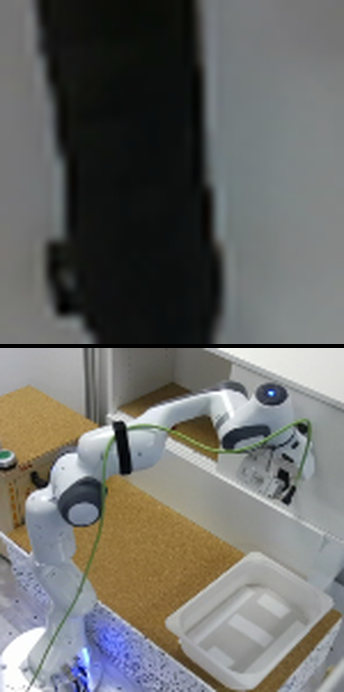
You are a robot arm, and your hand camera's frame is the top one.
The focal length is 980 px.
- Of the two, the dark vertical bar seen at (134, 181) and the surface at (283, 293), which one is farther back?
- the surface at (283, 293)
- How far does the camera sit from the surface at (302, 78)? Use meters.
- ~0.273 m
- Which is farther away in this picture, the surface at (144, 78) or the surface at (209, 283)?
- the surface at (209, 283)
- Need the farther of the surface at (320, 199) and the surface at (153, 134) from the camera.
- the surface at (320, 199)
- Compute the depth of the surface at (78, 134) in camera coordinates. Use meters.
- ~0.183 m
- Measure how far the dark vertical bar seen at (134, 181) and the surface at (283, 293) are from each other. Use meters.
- ~0.127 m
